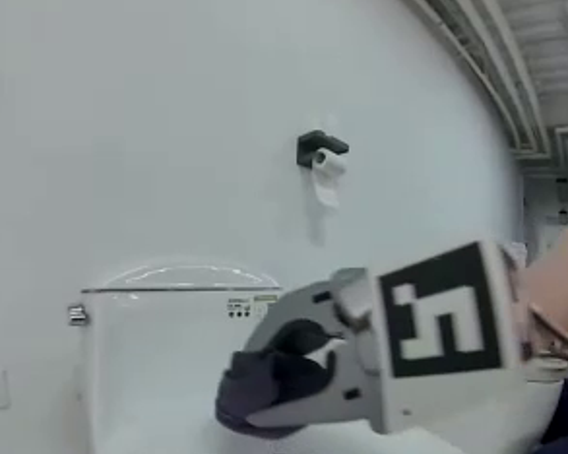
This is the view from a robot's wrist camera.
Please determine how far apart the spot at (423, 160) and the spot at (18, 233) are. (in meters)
1.77 m
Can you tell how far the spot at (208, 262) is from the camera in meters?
0.50 m
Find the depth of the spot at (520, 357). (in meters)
0.09 m
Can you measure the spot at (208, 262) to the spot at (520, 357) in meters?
0.46 m
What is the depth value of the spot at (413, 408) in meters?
0.10 m
